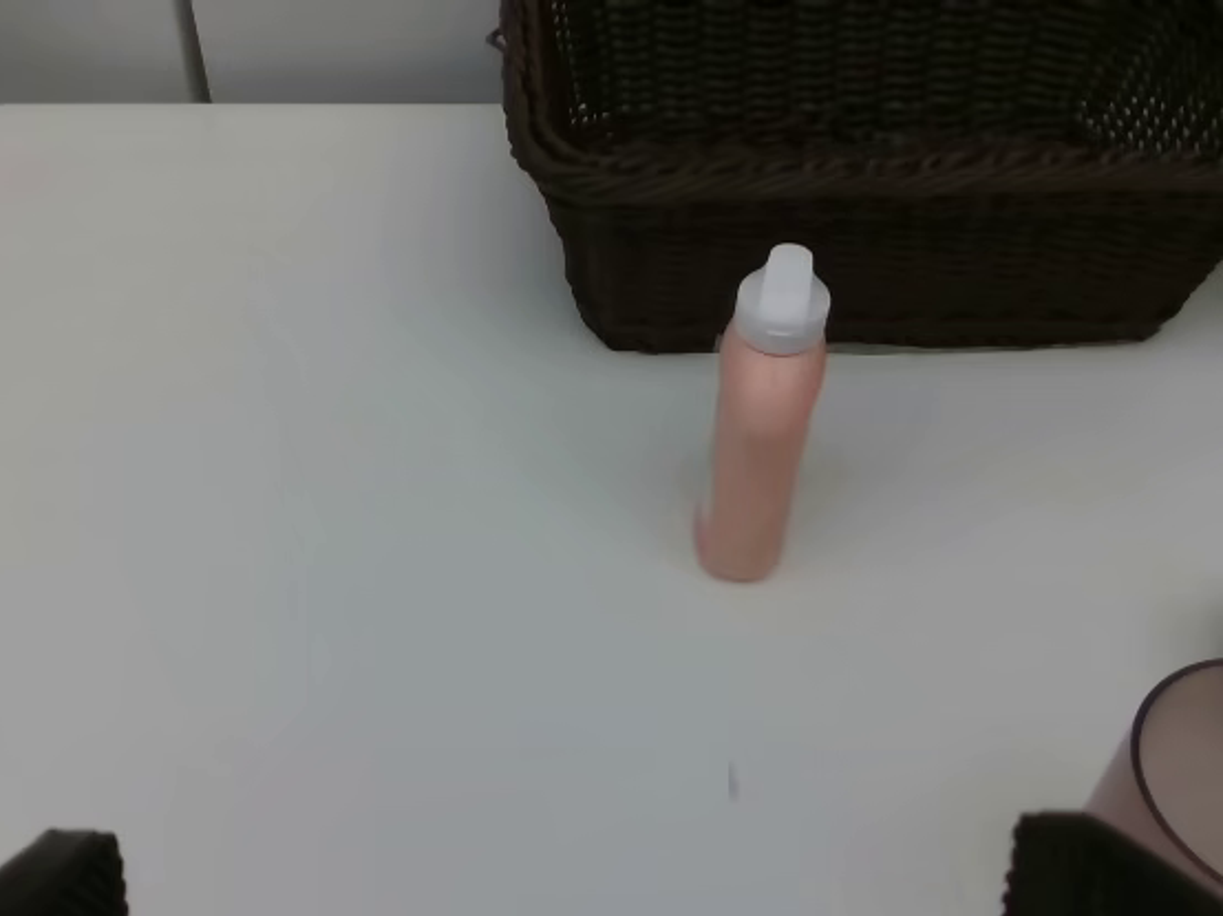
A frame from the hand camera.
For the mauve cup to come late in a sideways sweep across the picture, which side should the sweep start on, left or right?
Left.
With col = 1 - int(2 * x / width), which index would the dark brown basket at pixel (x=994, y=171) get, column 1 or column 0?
Column 0.
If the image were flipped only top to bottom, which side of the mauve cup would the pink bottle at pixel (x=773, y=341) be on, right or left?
Left.
